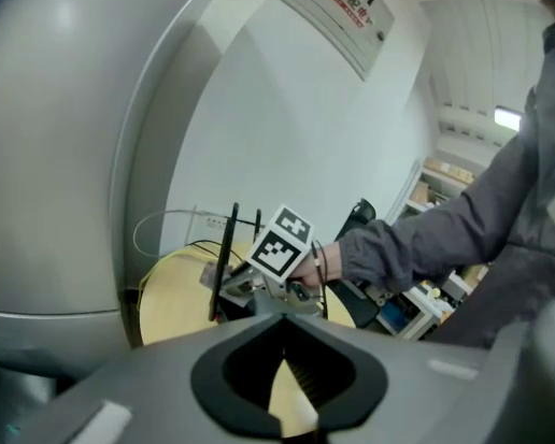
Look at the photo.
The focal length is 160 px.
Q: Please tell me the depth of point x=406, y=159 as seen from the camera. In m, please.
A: Estimated at 1.210 meters.
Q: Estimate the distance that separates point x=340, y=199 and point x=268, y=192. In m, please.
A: ~0.444 meters
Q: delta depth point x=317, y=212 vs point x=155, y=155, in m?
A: Point x=317, y=212 is 0.298 meters farther back.
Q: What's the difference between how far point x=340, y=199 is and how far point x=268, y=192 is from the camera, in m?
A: Roughly 0.229 meters.
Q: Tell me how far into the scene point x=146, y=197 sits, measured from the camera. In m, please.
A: Maybe 0.556 meters.
